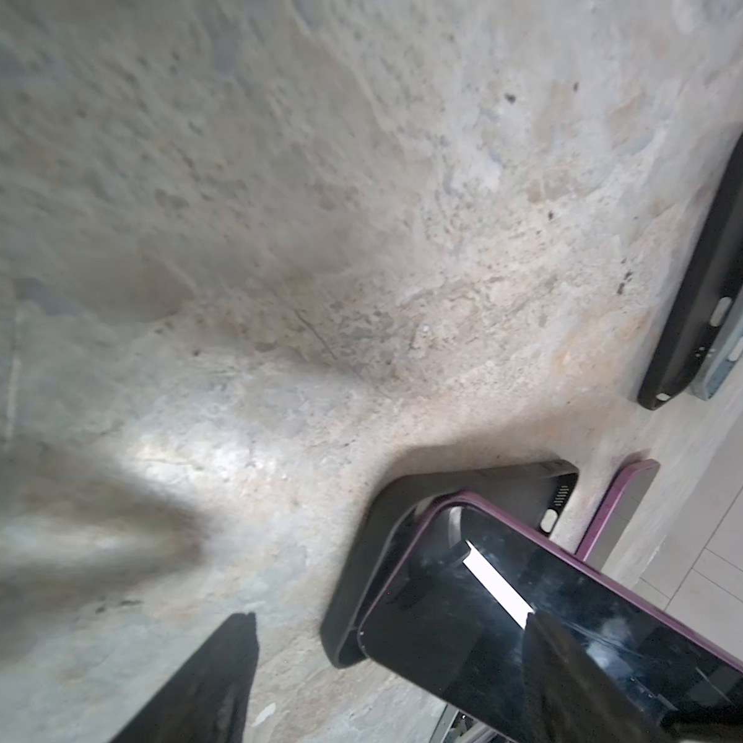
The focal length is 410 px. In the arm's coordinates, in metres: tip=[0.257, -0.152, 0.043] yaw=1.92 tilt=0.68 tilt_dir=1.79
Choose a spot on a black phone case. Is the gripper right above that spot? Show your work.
Black phone case: at (736, 228)
Spot straight below the gripper: (302, 526)
Offset right in the picture ≈ 0.273 m
Offset up in the picture ≈ 0.048 m
Picture right, in the arm's axes = (cos(yaw), sin(yaw)) = (cos(1.92), sin(1.92)) = (-0.342, 0.940)
Picture up, in the arm's axes = (-sin(yaw), cos(yaw)) = (-0.940, -0.342)
Move = offset right * picture right + offset up * picture up = 0.273 * (-0.342, 0.940) + 0.048 * (-0.940, -0.342) = (-0.138, 0.240) m
New position = tip + move = (0.257, -0.152) + (-0.138, 0.240) = (0.119, 0.088) m
Distance to move = sqrt((-0.138)^2 + 0.240^2) = 0.277 m
Lined up (within 0.02 m)? 0.277 >= 0.02, so no
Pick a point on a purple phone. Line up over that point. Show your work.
Purple phone: at (633, 481)
Spot straight below the gripper: (302, 526)
Offset right in the picture ≈ 0.261 m
Offset up in the picture ≈ -0.124 m, after correcting for the viewing angle (in raw pixels, the point is above the landing spot)
Picture right, in the arm's axes = (cos(yaw), sin(yaw)) = (cos(1.92), sin(1.92)) = (-0.342, 0.940)
Picture up, in the arm's axes = (-sin(yaw), cos(yaw)) = (-0.940, -0.342)
Move = offset right * picture right + offset up * picture up = 0.261 * (-0.342, 0.940) + (-0.124) * (-0.940, -0.342) = (0.027, 0.288) m
New position = tip + move = (0.257, -0.152) + (0.027, 0.288) = (0.284, 0.136) m
Distance to move = sqrt(0.027^2 + 0.288^2) = 0.289 m
Lined up to begin with (within 0.02 m)? 0.289 >= 0.02, so no
